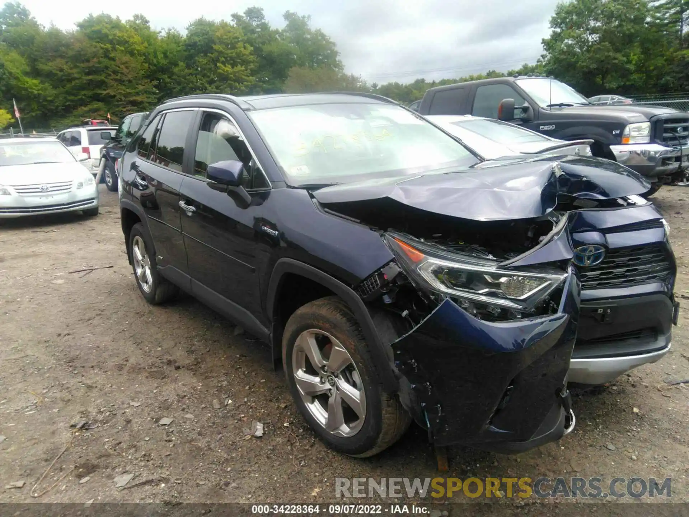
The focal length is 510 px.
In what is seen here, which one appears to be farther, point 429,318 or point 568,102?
point 568,102

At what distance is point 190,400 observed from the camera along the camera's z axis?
329cm

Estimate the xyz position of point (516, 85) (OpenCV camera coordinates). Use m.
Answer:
(2.75, -2.76, 8.14)

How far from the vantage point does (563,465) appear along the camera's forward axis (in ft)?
8.47

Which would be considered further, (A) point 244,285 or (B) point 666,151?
(B) point 666,151

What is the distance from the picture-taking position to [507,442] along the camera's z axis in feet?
6.83

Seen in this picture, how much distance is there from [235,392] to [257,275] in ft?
2.97

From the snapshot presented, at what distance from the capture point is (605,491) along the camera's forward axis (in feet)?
7.90

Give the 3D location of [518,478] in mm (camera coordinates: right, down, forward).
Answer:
(854, 1077, 2502)

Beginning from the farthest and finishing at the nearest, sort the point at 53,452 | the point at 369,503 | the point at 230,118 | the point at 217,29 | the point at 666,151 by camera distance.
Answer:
the point at 217,29
the point at 666,151
the point at 230,118
the point at 53,452
the point at 369,503

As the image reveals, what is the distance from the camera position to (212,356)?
389cm

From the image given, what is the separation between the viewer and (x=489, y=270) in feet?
6.65

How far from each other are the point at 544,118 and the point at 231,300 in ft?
20.7

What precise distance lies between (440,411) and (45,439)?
232 cm

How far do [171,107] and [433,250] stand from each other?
127 inches

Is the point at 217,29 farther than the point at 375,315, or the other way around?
the point at 217,29

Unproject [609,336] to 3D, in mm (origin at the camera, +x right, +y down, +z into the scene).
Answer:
(1367, 403, 2637)

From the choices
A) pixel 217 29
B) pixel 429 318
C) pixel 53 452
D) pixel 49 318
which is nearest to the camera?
pixel 429 318

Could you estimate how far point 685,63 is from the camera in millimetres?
36594

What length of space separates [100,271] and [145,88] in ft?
164

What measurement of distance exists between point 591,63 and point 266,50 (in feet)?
132

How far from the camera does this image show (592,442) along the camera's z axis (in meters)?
2.75

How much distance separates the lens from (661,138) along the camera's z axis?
7.35m
